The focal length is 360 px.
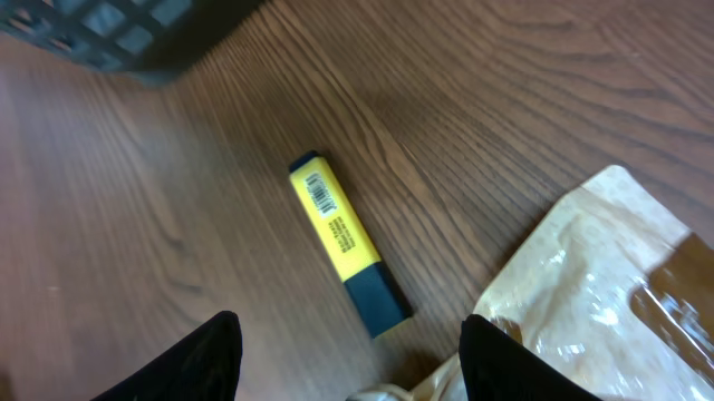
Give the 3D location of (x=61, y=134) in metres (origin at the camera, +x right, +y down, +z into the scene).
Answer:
(-0.271, -0.060, 0.332)

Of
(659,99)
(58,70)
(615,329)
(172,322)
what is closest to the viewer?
(615,329)

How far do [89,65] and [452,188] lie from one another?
260mm

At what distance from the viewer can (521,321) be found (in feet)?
0.488

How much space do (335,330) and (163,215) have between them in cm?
15.8

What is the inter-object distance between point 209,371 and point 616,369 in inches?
5.70

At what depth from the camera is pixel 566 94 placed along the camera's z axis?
7.73 inches

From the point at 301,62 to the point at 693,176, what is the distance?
23.4 cm

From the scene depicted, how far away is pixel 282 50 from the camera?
267 millimetres

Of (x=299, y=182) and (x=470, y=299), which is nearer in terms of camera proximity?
(x=470, y=299)

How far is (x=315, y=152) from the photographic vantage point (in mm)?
230

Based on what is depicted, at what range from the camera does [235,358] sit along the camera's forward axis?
9.2cm

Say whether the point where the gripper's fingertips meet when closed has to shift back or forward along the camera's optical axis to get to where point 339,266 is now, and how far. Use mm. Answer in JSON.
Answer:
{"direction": "forward", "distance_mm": 103}

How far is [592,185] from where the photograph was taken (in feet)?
0.581

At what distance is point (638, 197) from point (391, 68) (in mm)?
154

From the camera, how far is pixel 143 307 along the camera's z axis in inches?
10.03

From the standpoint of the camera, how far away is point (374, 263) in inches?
7.56

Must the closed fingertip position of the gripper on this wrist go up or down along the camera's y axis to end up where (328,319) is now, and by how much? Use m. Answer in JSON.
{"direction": "down", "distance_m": 0.035}

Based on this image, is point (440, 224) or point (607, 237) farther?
point (440, 224)

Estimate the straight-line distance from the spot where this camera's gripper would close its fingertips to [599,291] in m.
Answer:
0.110

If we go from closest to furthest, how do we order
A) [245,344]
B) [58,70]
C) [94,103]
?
[245,344], [94,103], [58,70]

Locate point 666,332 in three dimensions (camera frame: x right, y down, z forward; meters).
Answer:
(0.121, 0.052, 0.138)

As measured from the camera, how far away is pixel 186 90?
0.290m

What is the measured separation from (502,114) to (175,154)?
23.4 cm

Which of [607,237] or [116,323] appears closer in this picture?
[607,237]

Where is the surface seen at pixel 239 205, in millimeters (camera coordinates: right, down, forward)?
(-78, 5, 247)

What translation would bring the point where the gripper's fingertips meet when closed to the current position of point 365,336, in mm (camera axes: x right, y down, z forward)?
(6, 42, 105)
